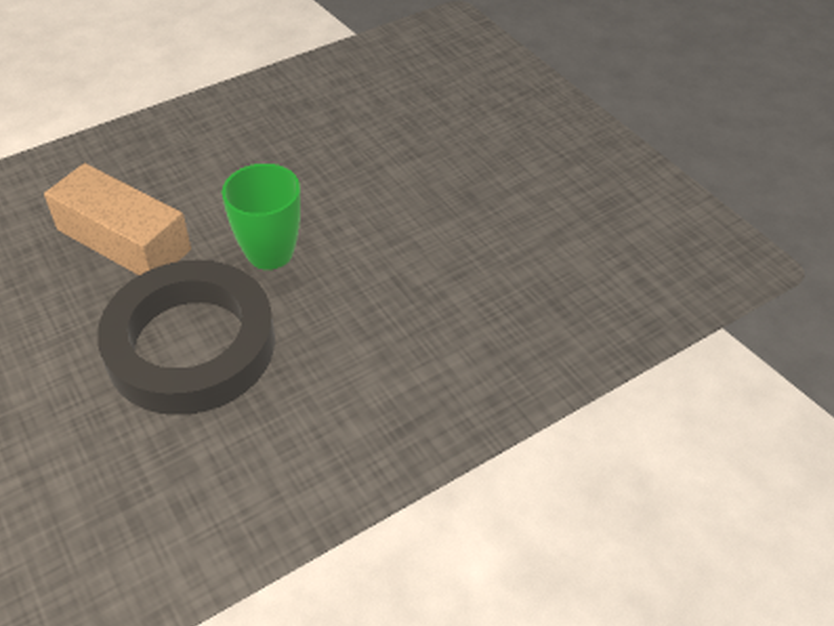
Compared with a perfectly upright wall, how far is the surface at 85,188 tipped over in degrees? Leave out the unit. 90
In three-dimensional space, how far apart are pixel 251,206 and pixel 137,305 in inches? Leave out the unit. 4
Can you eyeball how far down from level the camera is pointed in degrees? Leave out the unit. 50
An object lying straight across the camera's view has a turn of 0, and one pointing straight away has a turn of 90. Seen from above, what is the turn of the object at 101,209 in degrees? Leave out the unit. 33
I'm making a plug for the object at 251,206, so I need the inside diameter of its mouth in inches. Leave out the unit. 2
